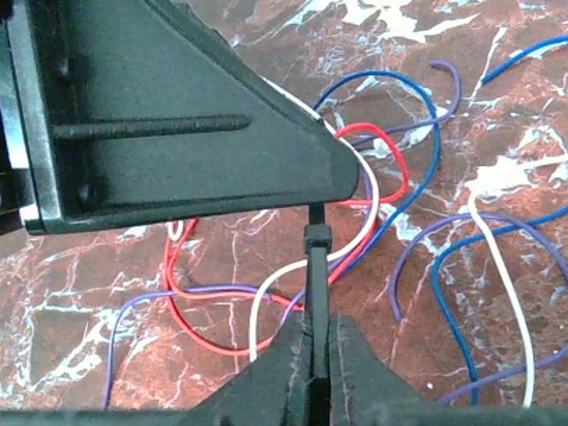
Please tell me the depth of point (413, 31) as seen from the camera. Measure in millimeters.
246
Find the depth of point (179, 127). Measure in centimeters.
14.3
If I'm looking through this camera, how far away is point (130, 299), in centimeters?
26.0
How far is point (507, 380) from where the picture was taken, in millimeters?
168
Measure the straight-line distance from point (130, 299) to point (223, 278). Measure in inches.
2.0
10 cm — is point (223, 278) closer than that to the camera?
nope
